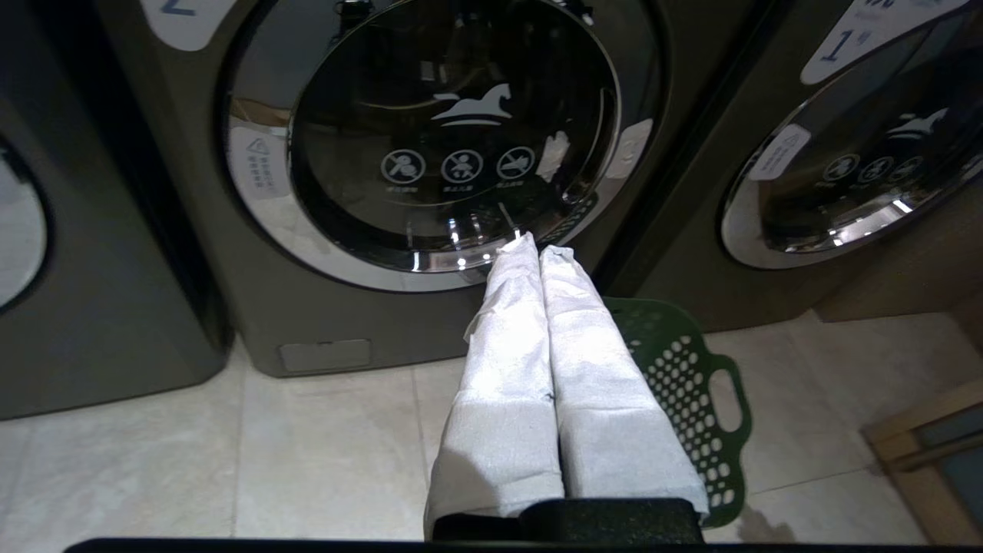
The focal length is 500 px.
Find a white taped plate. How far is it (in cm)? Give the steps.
Position in the image: (257, 150)
Endpoints: (231, 165), (284, 159)
Size in pixels = sqrt((284 - 231)^2 + (165 - 159)^2) = 53 px
Actual size ≈ 5.6 cm
Depth = focal length * actual size / size in pixels = 500 * 5.6 / 53 = 52.8 cm
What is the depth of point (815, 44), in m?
0.577
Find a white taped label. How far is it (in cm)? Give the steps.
Position in the image: (789, 140)
Endpoints: (758, 180), (801, 127)
Size in pixels = sqrt((801 - 758)^2 + (180 - 127)^2) = 68 px
Actual size ≈ 9.4 cm
Depth = focal length * actual size / size in pixels = 500 * 9.4 / 68 = 69.1 cm
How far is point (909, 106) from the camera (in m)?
0.718
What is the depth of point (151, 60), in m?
0.429
